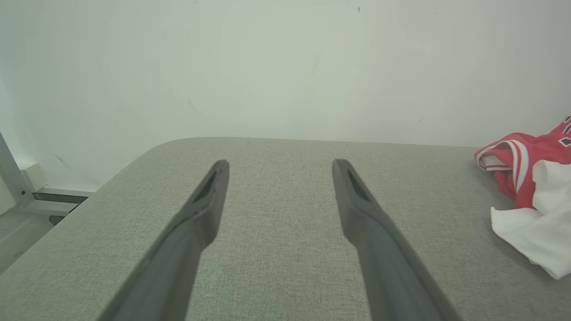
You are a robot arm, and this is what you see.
Find the real distance, not the image one, between the spot at pixel (410, 267) and the spot at pixel (303, 170).
Options: 62.8 centimetres | 32.6 centimetres | 233.1 centimetres | 121.0 centimetres
Answer:
32.6 centimetres
Find which of the spot at pixel (303, 170) and the spot at pixel (552, 309) lies farther from the camera.
Options: the spot at pixel (303, 170) | the spot at pixel (552, 309)
Answer:
the spot at pixel (303, 170)
Can you measure the spot at pixel (350, 121) to the spot at pixel (366, 85)?
Options: 6.5 centimetres | 9.5 centimetres
Answer:
9.5 centimetres
So how far away from us is the spot at pixel (366, 85) in this picture?
Options: 128.8 centimetres | 62.8 centimetres
Answer:
62.8 centimetres
